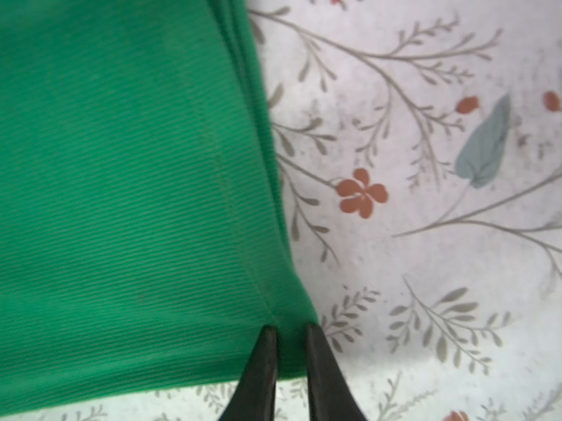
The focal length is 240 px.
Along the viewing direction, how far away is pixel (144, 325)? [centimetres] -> Somewhere near 10.0 centimetres.
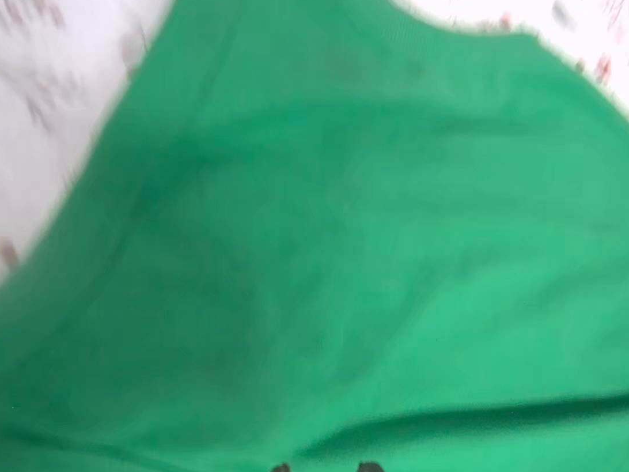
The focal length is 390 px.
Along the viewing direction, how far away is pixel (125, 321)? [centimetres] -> Somewhere near 14.8 centimetres.
